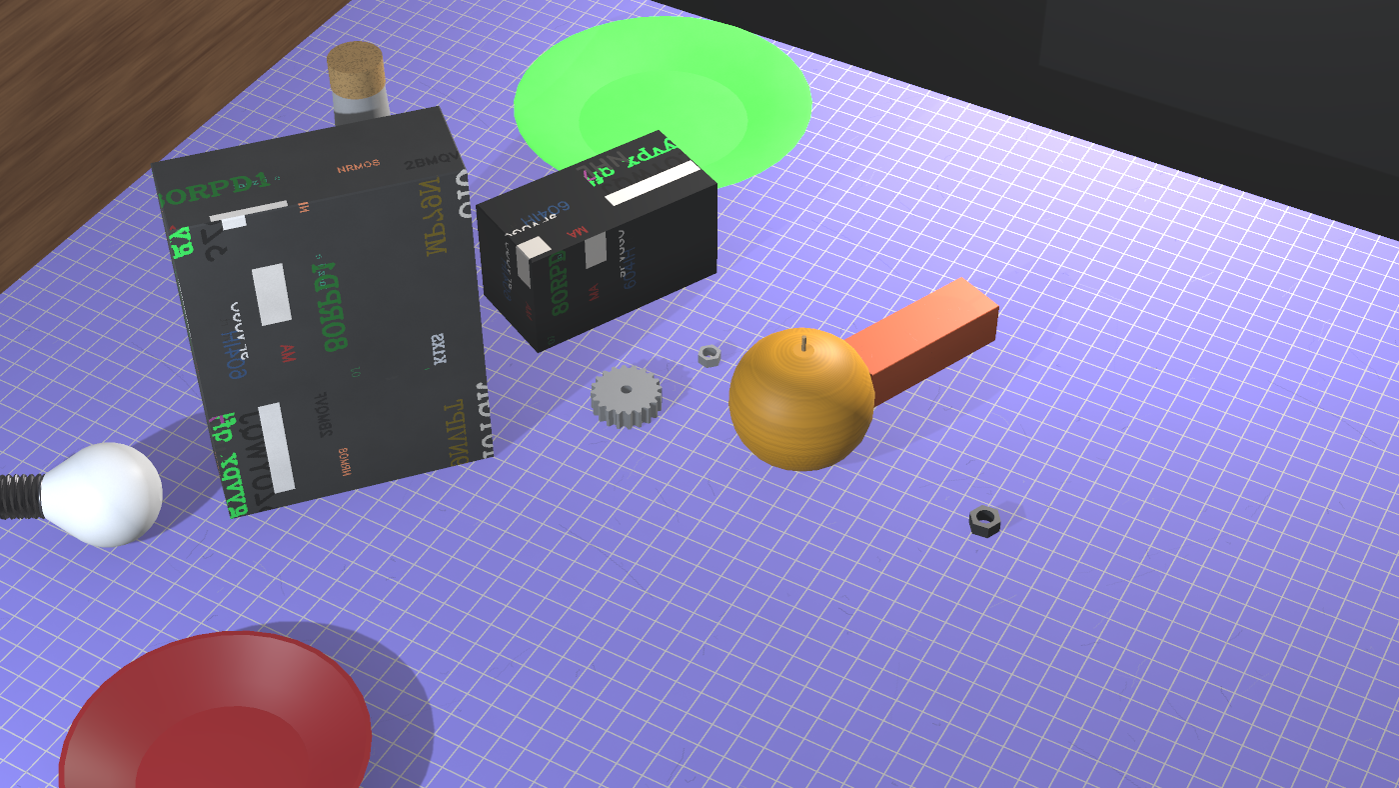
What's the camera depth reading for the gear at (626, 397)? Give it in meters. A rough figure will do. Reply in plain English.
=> The camera is 1.3 meters from the gear at (626, 397).
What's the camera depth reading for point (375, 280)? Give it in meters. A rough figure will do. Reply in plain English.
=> The camera is 1.2 meters from point (375, 280).
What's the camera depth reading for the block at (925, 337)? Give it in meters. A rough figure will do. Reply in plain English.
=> The camera is 1.3 meters from the block at (925, 337).
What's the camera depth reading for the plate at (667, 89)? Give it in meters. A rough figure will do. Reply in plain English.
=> The camera is 1.6 meters from the plate at (667, 89).
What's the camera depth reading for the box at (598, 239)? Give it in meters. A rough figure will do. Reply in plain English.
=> The camera is 1.3 meters from the box at (598, 239).
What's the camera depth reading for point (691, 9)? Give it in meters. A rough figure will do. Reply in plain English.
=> The camera is 1.8 meters from point (691, 9).
